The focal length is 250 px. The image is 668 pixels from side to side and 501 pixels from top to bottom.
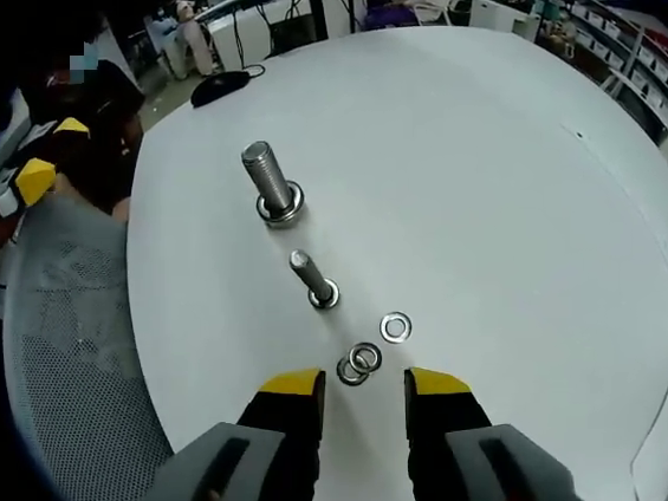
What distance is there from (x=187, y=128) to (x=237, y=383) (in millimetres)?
369

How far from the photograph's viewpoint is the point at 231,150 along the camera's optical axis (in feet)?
0.821

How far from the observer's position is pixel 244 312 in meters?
0.164

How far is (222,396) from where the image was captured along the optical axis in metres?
0.140

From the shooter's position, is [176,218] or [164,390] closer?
[164,390]

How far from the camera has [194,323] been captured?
16.7 cm

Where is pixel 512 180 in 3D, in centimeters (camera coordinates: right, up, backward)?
(15.9, 6.6, -17.7)

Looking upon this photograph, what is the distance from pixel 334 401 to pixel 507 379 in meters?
0.112

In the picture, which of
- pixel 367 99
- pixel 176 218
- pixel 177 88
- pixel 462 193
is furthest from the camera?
pixel 177 88

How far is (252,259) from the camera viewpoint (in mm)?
182

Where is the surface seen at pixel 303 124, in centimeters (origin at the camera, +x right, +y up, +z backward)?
(-3.5, 13.7, -24.7)

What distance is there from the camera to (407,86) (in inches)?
10.25

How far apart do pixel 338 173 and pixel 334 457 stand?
0.212m

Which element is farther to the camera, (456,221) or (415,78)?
(415,78)

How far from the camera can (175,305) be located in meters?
0.177

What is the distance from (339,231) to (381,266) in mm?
40

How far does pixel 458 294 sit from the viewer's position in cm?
14.5

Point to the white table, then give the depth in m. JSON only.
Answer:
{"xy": [493, 168], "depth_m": 0.185}

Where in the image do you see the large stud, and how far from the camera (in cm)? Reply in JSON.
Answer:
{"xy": [271, 182], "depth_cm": 15.1}

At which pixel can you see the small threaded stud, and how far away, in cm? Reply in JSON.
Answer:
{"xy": [312, 278], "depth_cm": 11.9}
